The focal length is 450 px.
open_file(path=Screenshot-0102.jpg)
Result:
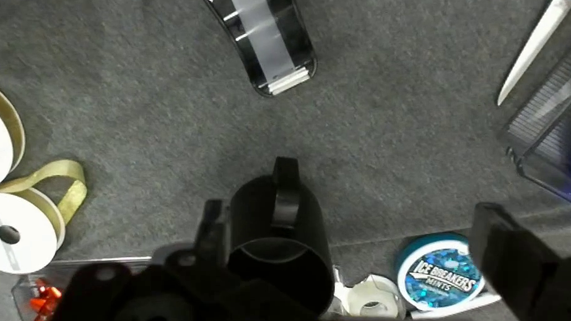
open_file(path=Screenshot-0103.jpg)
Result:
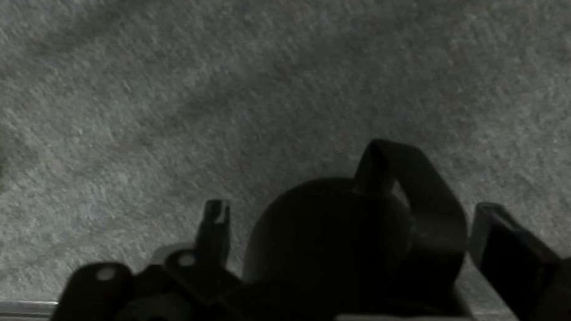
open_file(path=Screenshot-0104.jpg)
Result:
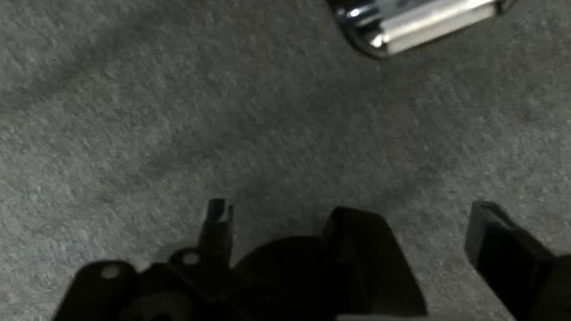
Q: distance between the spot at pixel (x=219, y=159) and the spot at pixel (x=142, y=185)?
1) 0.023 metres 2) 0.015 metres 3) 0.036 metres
3) 0.036 metres
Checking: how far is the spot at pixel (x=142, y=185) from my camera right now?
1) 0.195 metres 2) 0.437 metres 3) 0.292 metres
1) 0.195 metres
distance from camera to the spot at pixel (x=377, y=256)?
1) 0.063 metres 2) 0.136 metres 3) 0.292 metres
2) 0.136 metres
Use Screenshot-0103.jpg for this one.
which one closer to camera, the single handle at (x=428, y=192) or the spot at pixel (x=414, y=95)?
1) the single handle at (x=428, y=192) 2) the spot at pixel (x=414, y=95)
1) the single handle at (x=428, y=192)
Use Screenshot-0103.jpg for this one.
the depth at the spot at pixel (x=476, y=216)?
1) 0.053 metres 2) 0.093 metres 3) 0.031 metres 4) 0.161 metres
4) 0.161 metres
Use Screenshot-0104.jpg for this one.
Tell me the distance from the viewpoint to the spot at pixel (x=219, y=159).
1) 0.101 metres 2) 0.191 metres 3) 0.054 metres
2) 0.191 metres
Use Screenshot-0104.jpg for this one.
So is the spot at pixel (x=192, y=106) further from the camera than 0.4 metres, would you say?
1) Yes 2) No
2) No
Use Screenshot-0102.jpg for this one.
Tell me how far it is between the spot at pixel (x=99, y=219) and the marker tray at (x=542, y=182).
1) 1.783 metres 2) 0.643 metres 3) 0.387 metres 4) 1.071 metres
3) 0.387 metres
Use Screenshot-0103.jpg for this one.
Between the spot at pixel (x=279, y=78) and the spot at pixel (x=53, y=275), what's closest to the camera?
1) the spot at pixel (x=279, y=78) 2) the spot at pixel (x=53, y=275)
1) the spot at pixel (x=279, y=78)
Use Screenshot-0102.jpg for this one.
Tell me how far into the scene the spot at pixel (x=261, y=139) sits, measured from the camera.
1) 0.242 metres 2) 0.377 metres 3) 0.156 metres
2) 0.377 metres
